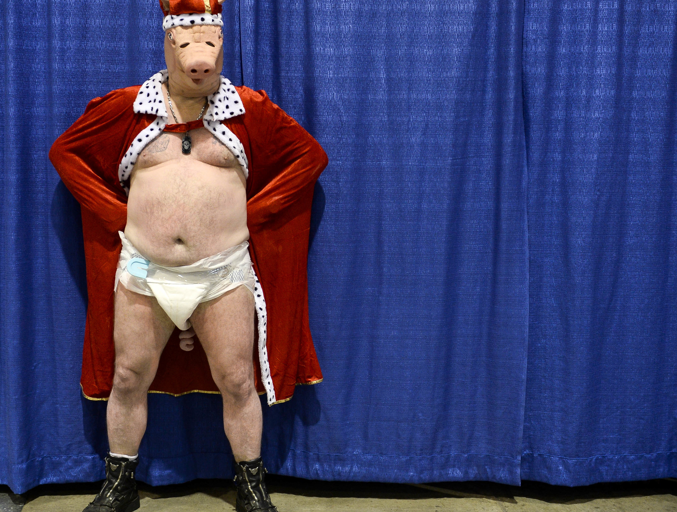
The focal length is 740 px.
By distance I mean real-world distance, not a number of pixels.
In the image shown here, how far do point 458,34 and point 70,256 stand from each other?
157cm

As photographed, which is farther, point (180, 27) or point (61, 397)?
point (61, 397)

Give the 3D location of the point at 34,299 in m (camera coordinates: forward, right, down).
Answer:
(2.60, -1.08, 0.15)

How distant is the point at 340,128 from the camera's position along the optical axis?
2.59 metres

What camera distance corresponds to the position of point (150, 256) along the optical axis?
230 cm

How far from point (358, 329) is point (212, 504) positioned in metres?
0.82

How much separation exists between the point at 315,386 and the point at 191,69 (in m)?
1.22

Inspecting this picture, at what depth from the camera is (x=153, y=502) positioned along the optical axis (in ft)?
8.75

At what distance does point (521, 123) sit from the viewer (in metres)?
2.60

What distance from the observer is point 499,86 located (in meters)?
2.59

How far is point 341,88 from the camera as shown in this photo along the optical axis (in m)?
2.57

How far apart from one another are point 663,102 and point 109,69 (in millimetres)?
1950

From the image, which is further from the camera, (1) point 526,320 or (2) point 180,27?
(1) point 526,320

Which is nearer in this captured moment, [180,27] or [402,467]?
[180,27]

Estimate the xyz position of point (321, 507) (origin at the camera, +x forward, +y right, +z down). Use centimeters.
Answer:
(267, -6, 90)

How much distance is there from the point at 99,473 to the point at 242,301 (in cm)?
91

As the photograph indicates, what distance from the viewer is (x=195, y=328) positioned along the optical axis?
2418 millimetres

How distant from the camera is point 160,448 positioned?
8.87ft

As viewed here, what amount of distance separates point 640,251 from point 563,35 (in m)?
0.82

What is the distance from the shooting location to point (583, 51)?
2.58 metres

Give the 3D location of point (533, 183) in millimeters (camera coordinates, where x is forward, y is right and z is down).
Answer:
(2643, 694, -259)
